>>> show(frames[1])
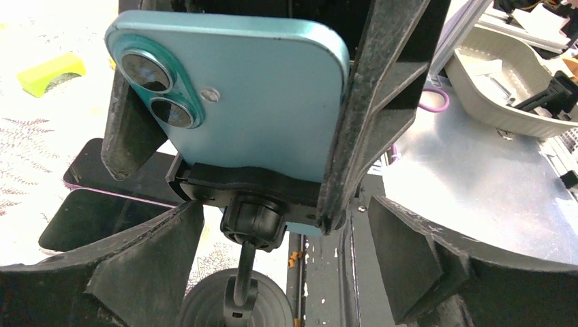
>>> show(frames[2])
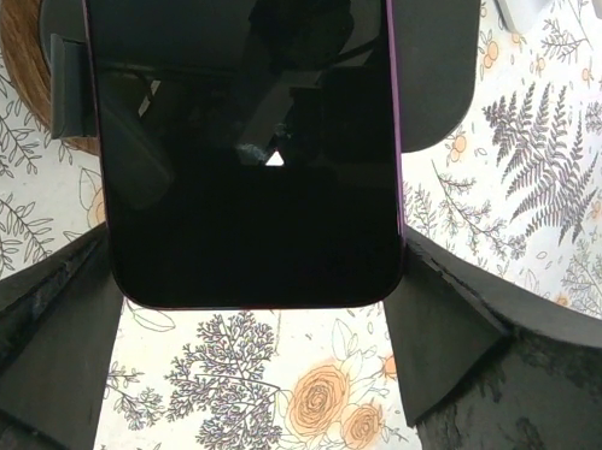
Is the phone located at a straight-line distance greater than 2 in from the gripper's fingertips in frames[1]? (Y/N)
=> Y
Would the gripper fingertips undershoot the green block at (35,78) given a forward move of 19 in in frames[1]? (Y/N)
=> N
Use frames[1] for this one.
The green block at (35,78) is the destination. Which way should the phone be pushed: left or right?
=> left
